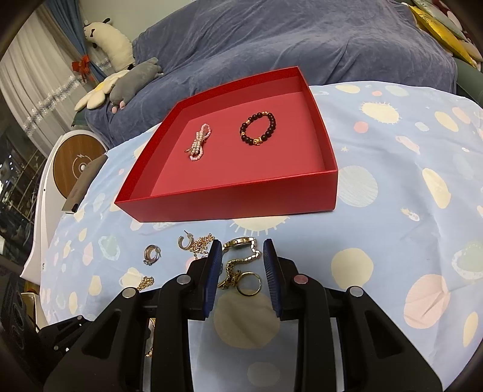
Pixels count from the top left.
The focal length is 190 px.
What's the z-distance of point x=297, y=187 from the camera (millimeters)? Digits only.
125
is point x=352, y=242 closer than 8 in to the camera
yes
